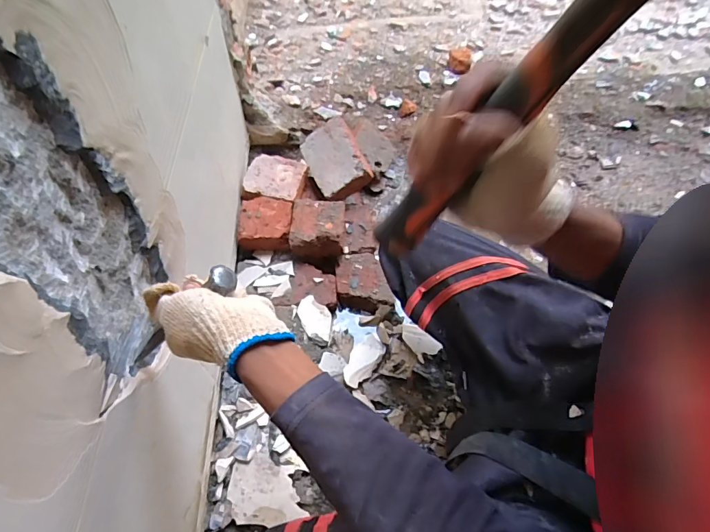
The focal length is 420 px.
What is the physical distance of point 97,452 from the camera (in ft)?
1.06

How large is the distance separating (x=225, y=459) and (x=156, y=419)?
0.768ft

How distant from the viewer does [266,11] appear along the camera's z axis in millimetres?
1293

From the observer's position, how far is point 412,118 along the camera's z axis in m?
1.05

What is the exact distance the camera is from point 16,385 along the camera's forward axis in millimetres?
244

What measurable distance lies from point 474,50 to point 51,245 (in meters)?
1.17

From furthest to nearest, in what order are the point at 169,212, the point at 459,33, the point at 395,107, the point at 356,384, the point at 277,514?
the point at 459,33
the point at 395,107
the point at 356,384
the point at 277,514
the point at 169,212

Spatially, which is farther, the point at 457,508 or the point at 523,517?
the point at 523,517

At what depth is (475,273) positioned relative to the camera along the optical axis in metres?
0.54

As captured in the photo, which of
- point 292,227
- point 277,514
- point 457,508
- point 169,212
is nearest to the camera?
point 457,508

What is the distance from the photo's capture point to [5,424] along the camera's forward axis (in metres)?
0.23

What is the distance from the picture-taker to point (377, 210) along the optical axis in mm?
937

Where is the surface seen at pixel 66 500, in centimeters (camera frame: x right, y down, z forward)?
(-20.7, 16.9, 28.4)

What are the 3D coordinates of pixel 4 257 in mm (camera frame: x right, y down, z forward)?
(-233, -6, 259)

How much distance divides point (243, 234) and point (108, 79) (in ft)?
1.45

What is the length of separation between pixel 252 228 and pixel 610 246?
598mm

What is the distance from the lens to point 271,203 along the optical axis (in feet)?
2.72

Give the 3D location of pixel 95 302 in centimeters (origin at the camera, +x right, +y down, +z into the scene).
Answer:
(-23.8, 3.3, 36.3)

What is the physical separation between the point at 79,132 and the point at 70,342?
0.17 m

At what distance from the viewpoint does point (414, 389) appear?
73.5cm

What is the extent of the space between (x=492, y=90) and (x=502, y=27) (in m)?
1.21

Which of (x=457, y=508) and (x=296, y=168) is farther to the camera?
(x=296, y=168)

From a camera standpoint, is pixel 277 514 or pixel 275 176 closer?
pixel 277 514
